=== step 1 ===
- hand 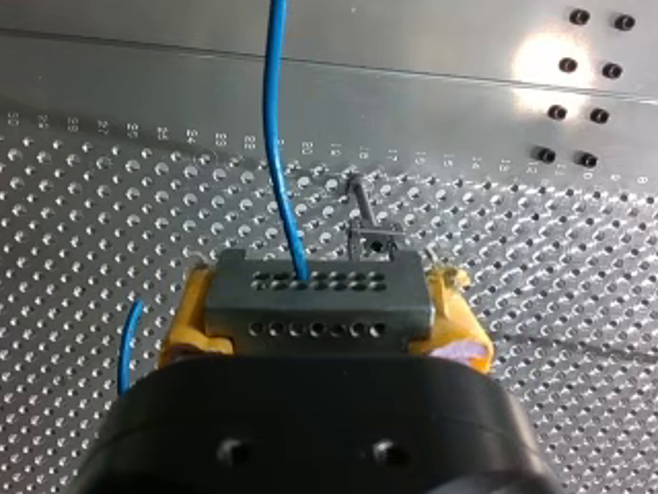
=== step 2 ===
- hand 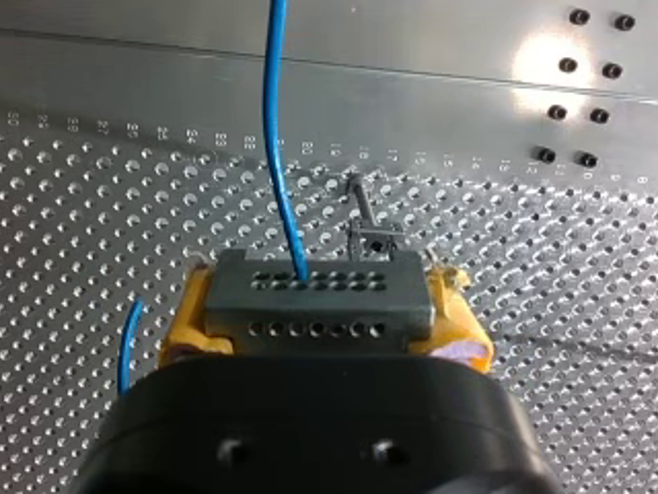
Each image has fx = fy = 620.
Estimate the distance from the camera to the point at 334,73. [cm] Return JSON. {"answer_cm": 43.7}
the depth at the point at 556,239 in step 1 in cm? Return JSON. {"answer_cm": 48.6}
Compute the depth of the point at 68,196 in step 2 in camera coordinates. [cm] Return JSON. {"answer_cm": 46.2}
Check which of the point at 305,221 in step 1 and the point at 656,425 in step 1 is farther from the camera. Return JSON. {"answer": "point at 656,425 in step 1"}
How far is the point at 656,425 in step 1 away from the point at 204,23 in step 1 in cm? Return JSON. {"answer_cm": 50.2}
